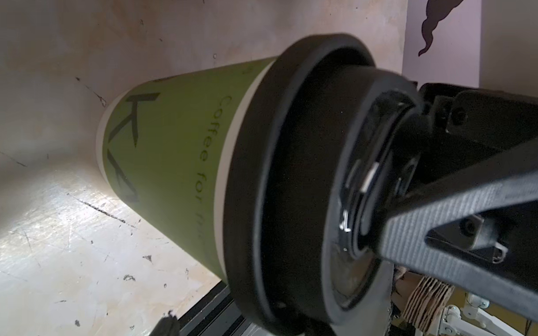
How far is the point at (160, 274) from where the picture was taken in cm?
About 18 centimetres
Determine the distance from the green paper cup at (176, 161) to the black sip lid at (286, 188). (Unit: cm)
About 4 centimetres
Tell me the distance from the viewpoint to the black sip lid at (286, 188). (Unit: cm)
About 7 centimetres
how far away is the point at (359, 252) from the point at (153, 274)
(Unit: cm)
About 14 centimetres
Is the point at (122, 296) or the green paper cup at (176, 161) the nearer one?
The green paper cup at (176, 161)
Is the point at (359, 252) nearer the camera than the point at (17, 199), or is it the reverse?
The point at (359, 252)
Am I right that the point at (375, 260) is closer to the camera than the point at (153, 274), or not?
Yes
